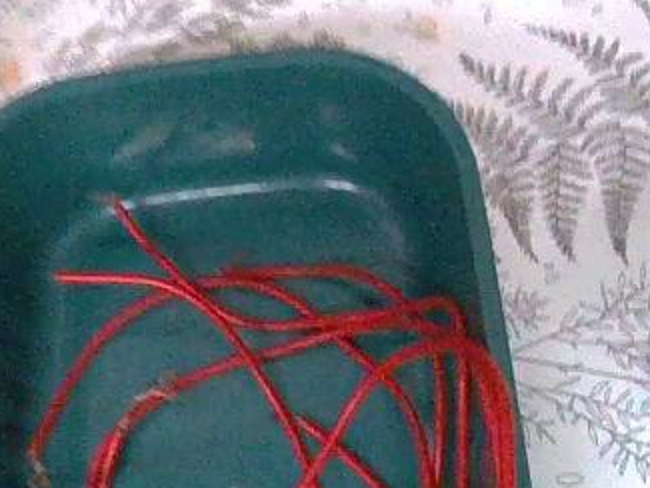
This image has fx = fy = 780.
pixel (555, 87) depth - 30.4 cm
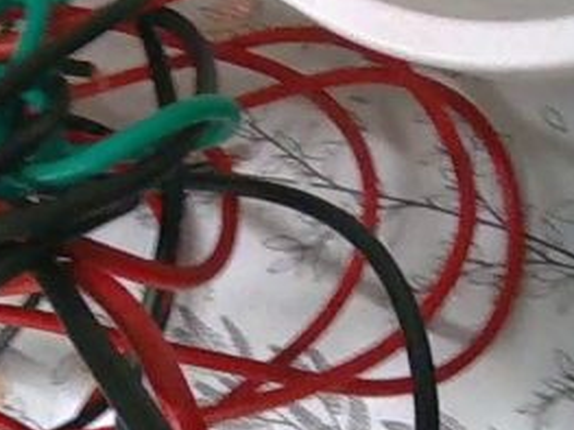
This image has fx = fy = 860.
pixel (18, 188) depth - 9.6 cm
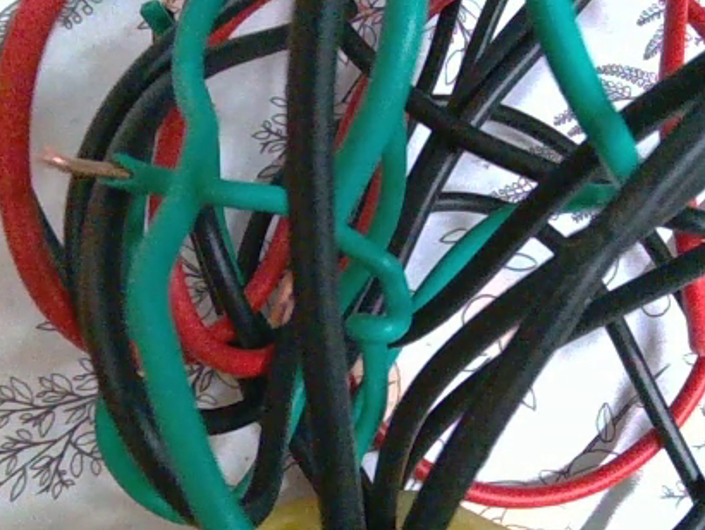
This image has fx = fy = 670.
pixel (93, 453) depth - 9.2 cm
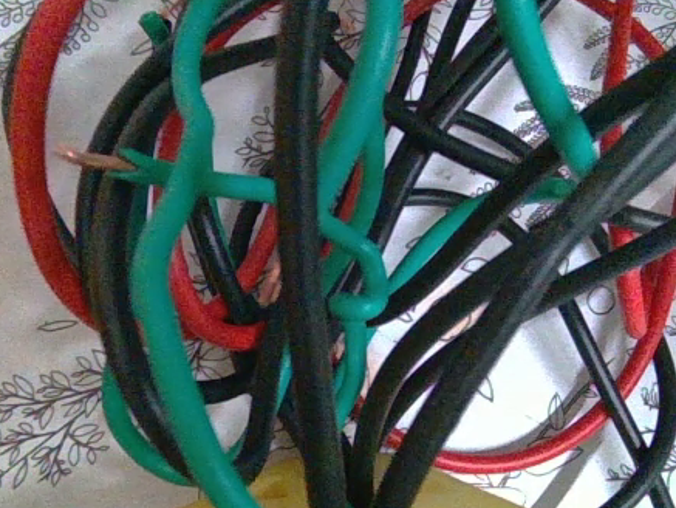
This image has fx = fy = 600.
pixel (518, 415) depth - 10.6 cm
